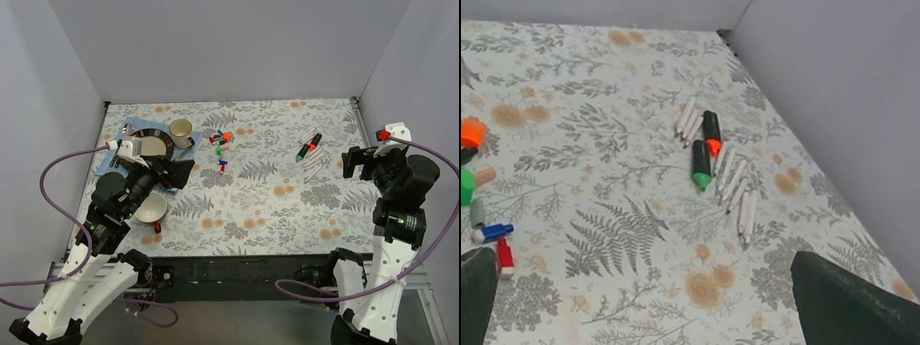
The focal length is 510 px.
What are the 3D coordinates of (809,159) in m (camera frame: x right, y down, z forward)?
(0.202, -0.021, 0.888)

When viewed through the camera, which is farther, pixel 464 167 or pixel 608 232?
pixel 608 232

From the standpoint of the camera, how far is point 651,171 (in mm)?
672

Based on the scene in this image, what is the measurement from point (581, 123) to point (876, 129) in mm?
491

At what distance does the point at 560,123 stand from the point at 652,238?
0.19 m

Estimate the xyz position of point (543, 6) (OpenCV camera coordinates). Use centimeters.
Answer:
(-22.0, -24.8, 75.3)

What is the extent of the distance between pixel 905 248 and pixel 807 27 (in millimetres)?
417

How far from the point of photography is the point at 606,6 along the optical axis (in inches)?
32.29

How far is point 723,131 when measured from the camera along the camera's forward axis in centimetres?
81.4

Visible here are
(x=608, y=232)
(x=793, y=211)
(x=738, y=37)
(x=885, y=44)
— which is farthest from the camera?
(x=738, y=37)

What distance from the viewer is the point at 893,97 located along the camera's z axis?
83.8cm

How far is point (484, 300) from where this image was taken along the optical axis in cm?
13.4

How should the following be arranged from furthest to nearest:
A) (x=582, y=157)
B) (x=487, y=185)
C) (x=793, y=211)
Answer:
(x=793, y=211)
(x=582, y=157)
(x=487, y=185)

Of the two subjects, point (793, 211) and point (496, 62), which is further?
point (793, 211)

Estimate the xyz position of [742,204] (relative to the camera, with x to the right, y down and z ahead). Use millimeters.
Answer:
(72, 46, 721)

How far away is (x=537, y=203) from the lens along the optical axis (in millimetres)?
548

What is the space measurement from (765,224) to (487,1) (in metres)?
0.50

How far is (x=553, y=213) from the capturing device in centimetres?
54.9

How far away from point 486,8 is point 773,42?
0.53 meters

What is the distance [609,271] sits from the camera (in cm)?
54.0

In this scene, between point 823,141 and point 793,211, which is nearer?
point 793,211

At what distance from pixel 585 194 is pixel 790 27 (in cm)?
56.0

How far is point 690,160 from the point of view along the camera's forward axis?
727 mm
